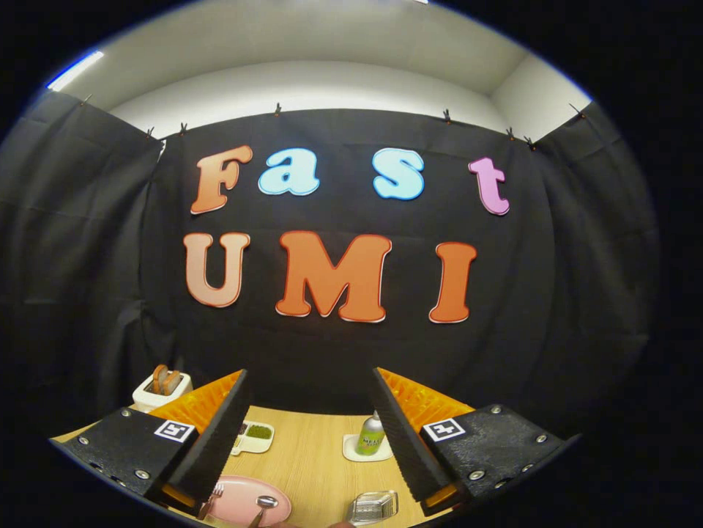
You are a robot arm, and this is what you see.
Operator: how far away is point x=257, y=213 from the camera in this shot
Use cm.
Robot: 76.5 centimetres
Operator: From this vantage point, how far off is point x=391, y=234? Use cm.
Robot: 75.3 centimetres
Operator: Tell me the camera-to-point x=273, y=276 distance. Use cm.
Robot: 74.0 centimetres
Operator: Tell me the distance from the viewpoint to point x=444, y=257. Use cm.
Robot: 74.4 centimetres
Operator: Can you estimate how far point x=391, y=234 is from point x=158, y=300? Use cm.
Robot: 93.9 centimetres
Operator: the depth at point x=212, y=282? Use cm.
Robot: 74.2 centimetres
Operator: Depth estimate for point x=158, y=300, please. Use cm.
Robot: 72.9 centimetres
